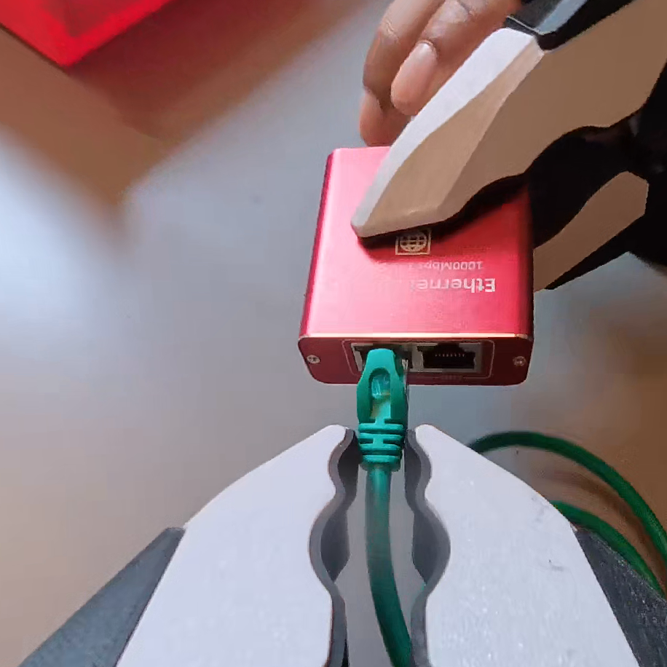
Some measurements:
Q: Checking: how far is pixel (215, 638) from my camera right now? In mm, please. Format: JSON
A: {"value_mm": 70}
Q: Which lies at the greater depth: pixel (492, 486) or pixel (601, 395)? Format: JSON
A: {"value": "pixel (601, 395)"}
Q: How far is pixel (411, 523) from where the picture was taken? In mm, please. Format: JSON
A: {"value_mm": 210}
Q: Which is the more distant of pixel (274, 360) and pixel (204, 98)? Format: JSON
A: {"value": "pixel (204, 98)"}
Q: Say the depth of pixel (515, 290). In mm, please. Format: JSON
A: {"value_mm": 145}
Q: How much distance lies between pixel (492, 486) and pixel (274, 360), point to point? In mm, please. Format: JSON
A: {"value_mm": 148}
